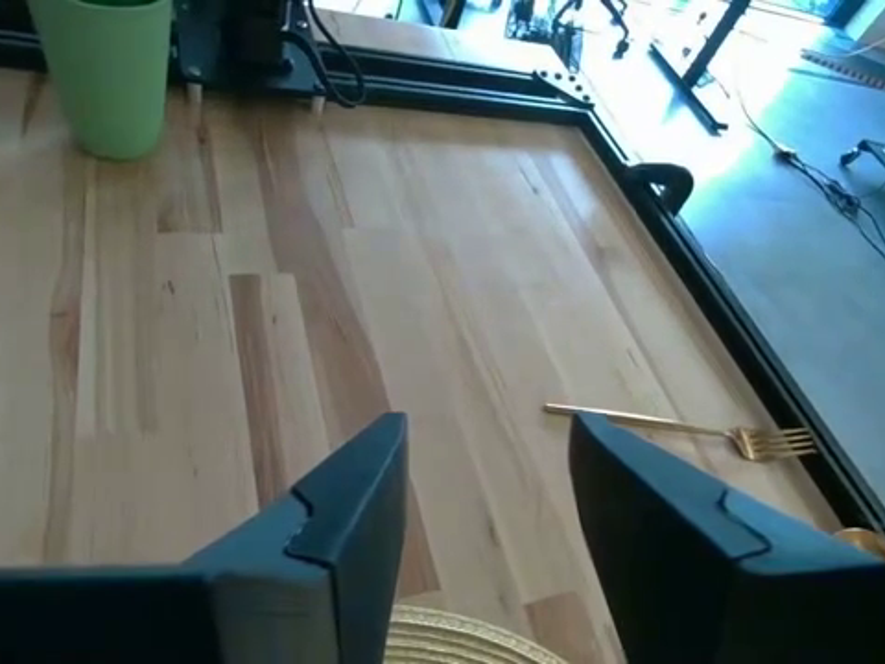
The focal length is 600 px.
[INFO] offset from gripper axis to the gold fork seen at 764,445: 24.1 centimeters right; 18.9 centimeters down.
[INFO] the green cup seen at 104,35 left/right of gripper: Left.
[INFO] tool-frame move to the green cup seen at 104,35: 21.9 centimeters left; 10.0 centimeters up; 31.0 centimeters forward.
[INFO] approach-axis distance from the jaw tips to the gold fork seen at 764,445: 30.9 centimeters.
